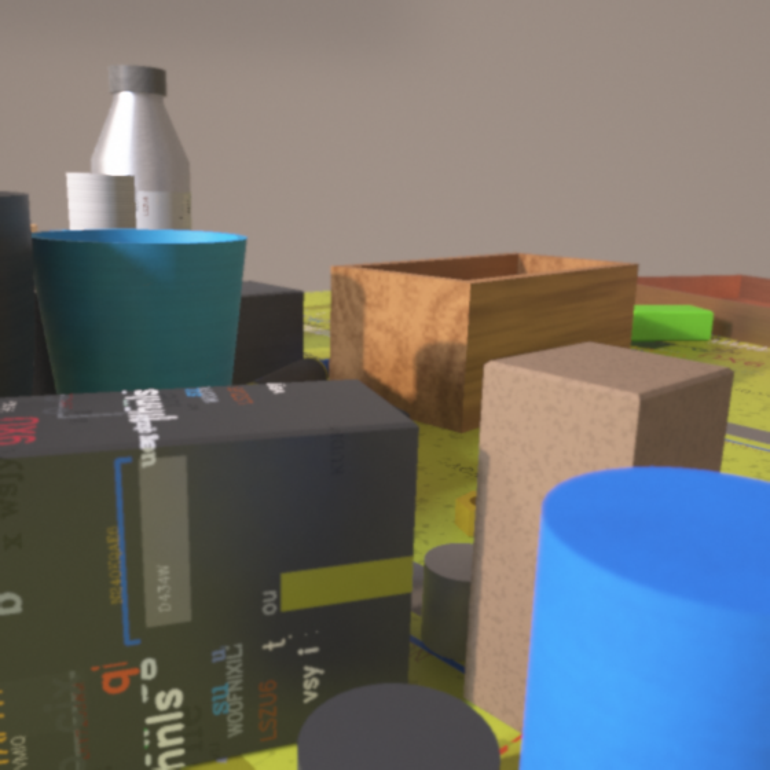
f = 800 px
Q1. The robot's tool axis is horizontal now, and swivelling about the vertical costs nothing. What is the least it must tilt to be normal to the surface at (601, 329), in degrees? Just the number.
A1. 0

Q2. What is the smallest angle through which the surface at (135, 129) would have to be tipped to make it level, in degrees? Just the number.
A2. 67

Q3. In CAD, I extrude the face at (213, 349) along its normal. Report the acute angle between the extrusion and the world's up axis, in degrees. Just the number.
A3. 83

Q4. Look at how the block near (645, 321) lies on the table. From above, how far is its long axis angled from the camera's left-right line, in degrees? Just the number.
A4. 10

